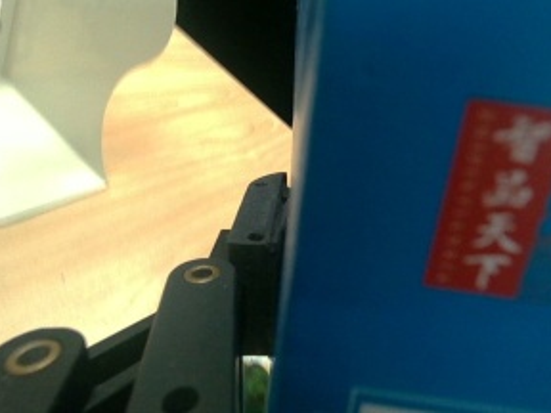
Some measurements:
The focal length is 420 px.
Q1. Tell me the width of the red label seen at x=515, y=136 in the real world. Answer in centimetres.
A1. 1.2 cm.

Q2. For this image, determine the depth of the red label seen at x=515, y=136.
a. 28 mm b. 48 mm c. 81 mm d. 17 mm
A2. b

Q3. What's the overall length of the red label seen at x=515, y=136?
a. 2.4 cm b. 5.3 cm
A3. a

